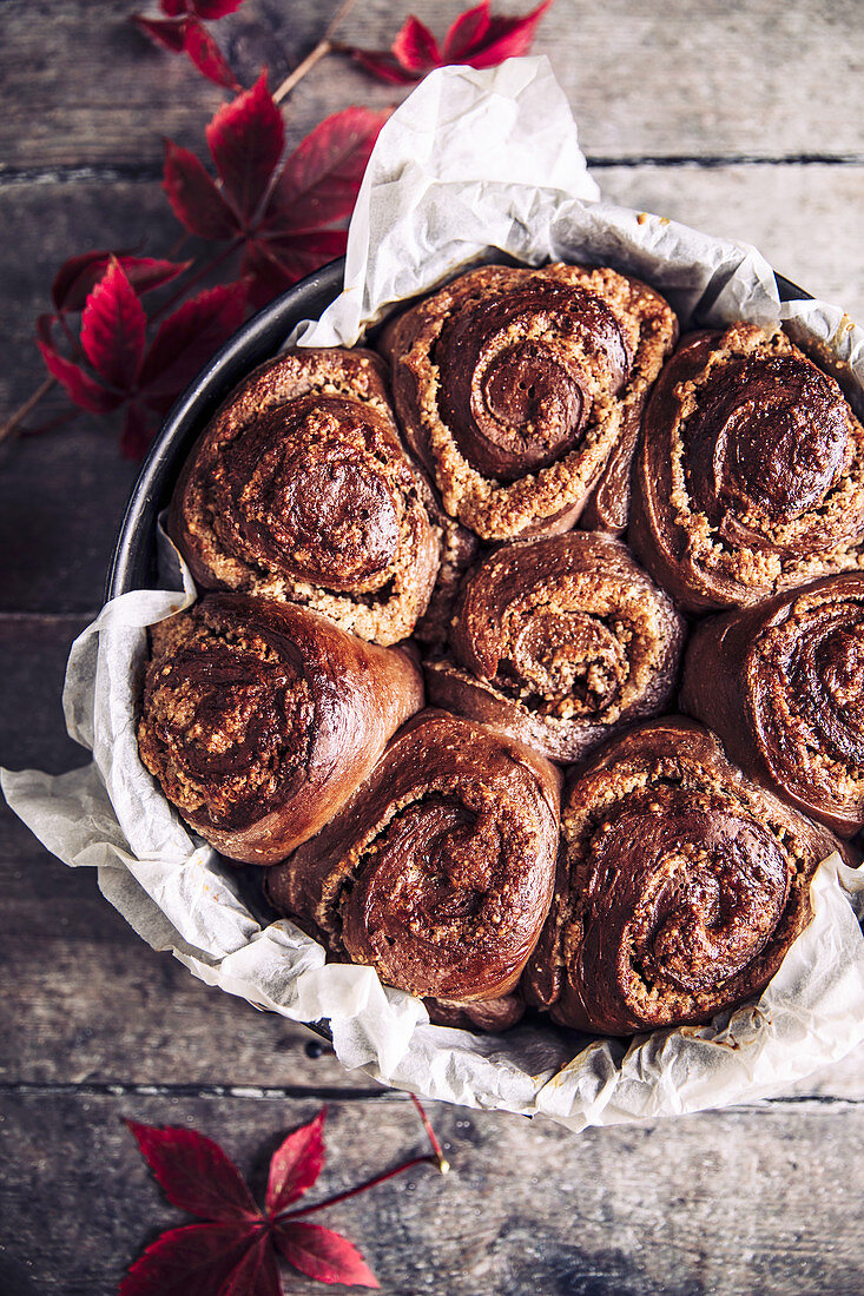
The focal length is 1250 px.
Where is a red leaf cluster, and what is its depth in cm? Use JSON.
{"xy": [272, 189], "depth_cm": 44.4}
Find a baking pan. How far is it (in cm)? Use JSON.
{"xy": [209, 402], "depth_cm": 39.4}
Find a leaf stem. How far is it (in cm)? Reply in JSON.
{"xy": [360, 1188], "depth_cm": 46.3}
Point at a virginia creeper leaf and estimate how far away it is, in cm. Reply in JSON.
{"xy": [246, 145], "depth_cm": 42.6}
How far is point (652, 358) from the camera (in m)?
0.385
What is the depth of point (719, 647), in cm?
37.5
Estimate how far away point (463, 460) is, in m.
0.382
